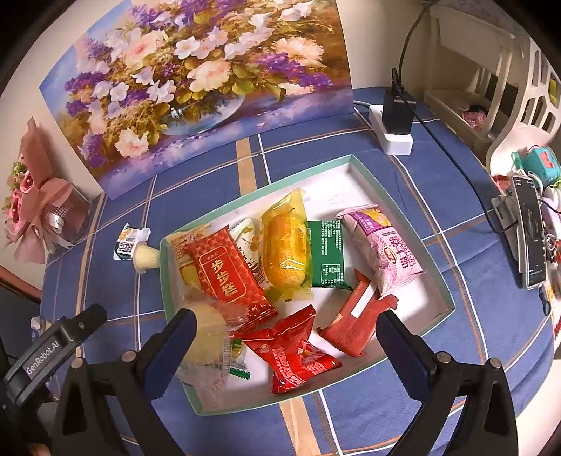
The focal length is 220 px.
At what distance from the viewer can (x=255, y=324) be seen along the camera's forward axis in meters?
0.204

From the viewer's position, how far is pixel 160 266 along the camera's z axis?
0.248m

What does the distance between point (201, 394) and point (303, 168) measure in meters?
0.333

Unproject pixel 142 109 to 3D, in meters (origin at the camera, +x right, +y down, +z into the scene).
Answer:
(-0.259, -0.251, 0.272)

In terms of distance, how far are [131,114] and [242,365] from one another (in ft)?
1.480

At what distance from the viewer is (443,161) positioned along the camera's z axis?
0.266 meters

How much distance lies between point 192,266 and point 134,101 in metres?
0.334

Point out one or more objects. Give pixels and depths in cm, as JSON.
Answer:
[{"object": "tray", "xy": [394, 209], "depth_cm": 22.3}]

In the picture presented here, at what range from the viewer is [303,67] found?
0.273 m

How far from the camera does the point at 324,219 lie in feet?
0.860

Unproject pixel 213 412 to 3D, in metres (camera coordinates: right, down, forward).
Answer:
(-0.074, 0.172, 0.167)

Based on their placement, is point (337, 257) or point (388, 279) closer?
point (388, 279)

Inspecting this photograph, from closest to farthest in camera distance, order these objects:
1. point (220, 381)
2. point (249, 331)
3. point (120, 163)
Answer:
1. point (220, 381)
2. point (249, 331)
3. point (120, 163)

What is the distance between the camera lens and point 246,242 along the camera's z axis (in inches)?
9.66

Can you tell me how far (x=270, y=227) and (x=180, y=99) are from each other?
30.2 cm

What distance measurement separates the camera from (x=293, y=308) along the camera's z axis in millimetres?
223

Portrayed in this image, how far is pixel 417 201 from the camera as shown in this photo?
0.247 meters
